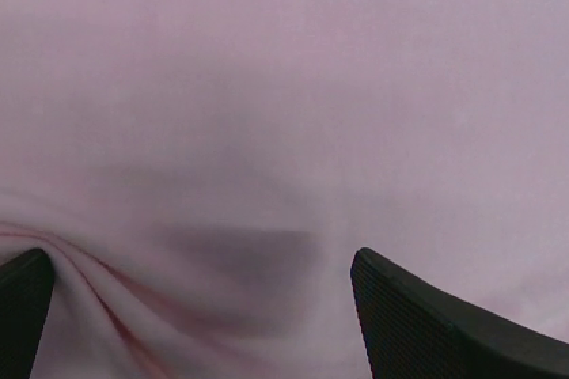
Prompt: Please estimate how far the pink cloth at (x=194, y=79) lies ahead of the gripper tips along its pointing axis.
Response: The pink cloth at (x=194, y=79): 4.2 cm.

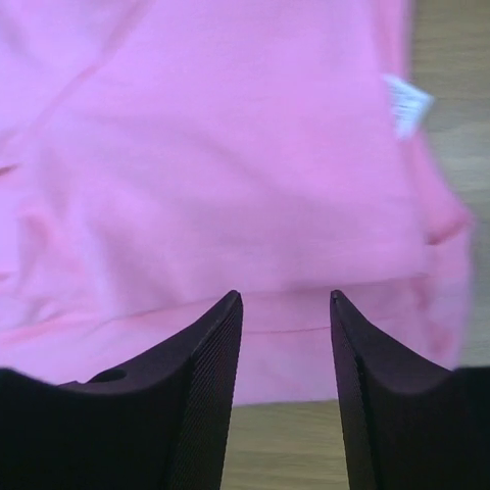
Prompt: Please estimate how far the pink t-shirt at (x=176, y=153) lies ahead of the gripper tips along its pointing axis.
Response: The pink t-shirt at (x=176, y=153): 9.2 cm.

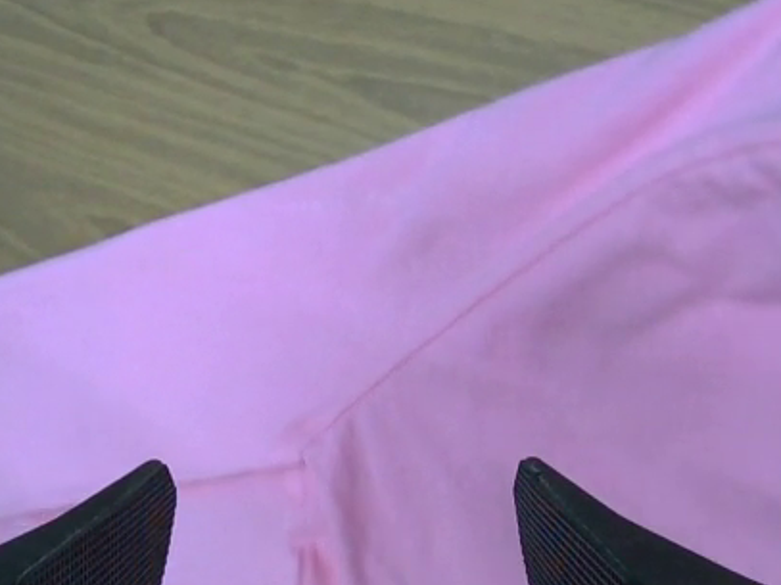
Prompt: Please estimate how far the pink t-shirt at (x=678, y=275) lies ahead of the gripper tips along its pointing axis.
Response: The pink t-shirt at (x=678, y=275): 8.9 cm.

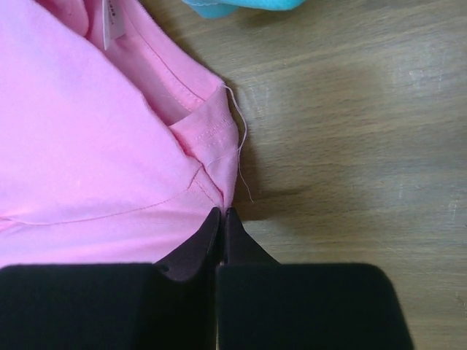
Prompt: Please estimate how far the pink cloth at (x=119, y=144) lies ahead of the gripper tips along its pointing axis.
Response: The pink cloth at (x=119, y=144): 4.7 cm.

